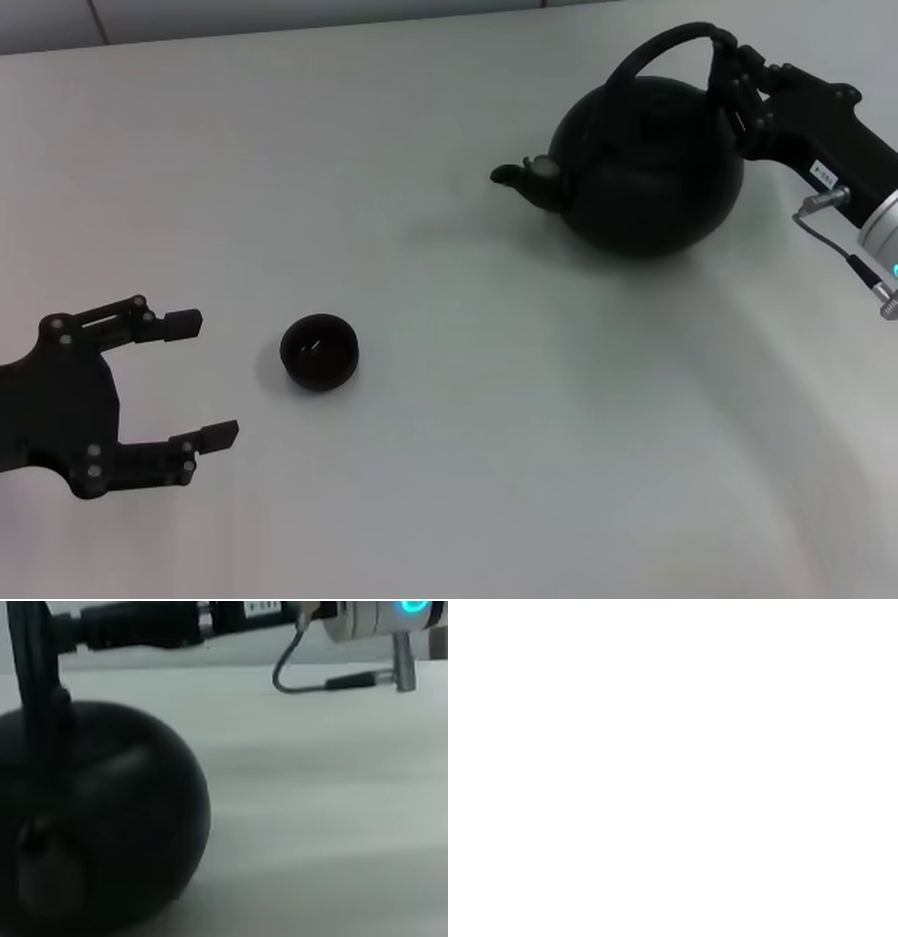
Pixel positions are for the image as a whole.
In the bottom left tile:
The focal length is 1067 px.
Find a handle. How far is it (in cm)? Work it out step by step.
Location: (37, 670)
Edges: (15, 675), (59, 668)
Size in pixels = √((59 - 15)² + (675 - 668)²) = 45 px
Physical size ≈ 1.9 cm
Depth = focal length · physical size / size in pixels = 1067 · 1.9 / 45 = 45.1 cm
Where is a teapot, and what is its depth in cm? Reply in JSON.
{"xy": [67, 820], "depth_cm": 43.1}
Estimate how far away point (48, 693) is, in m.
0.460
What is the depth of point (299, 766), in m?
0.661
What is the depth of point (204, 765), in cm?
68.2
